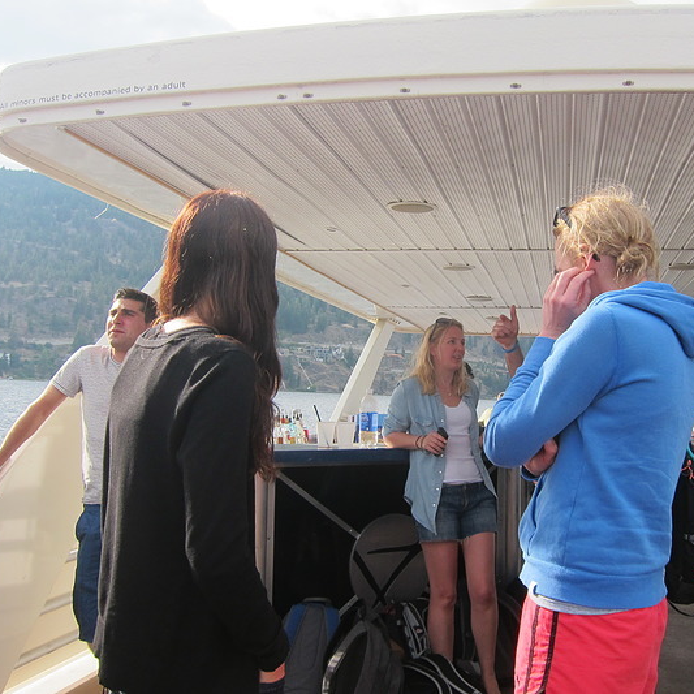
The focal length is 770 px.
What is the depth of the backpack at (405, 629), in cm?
373.8
